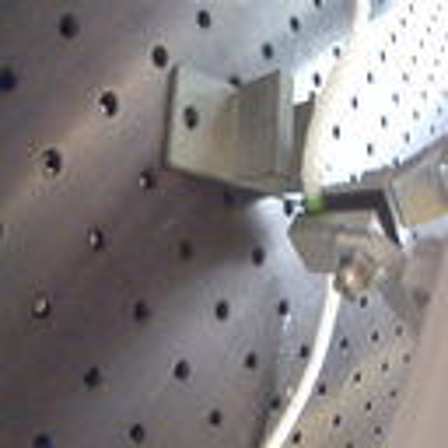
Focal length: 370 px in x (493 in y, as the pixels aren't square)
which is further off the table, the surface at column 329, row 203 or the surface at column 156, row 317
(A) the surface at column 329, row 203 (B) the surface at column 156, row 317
A

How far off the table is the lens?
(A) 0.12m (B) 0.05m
A

